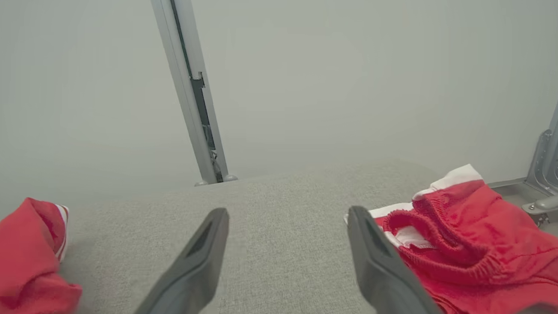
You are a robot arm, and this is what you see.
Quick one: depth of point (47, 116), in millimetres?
640 mm
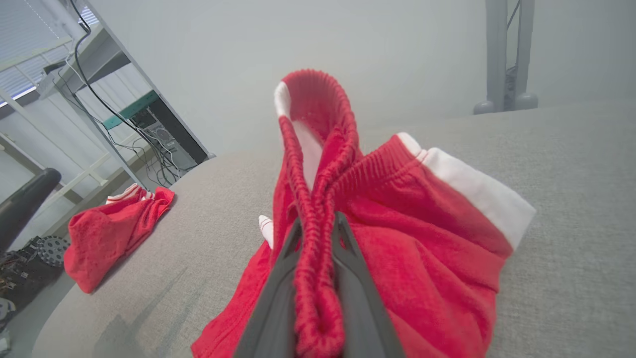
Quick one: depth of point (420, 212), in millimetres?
122 mm
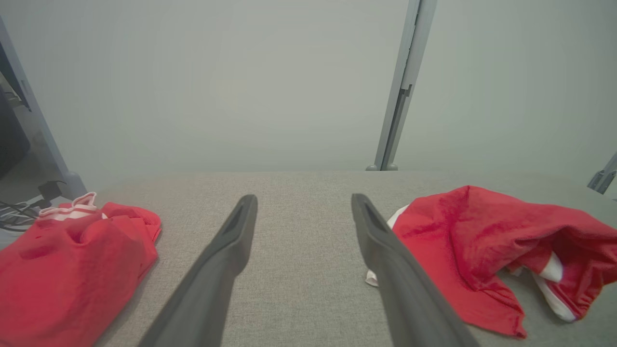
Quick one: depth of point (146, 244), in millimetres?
260 mm
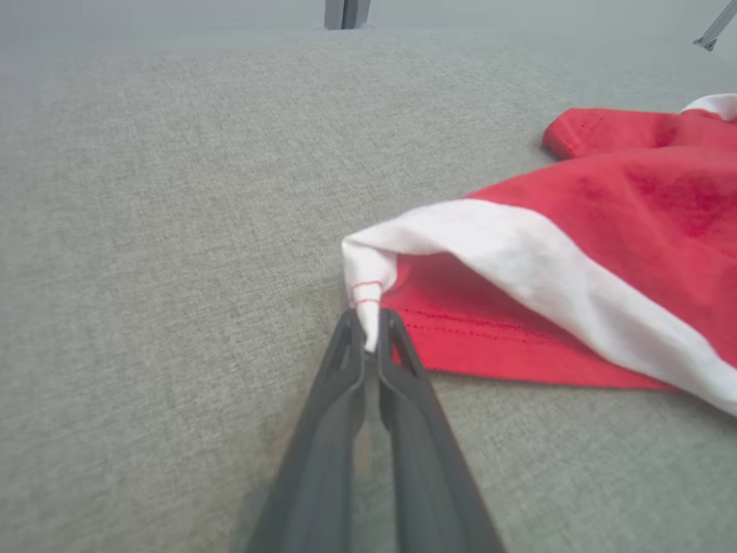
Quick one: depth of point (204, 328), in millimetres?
106 mm
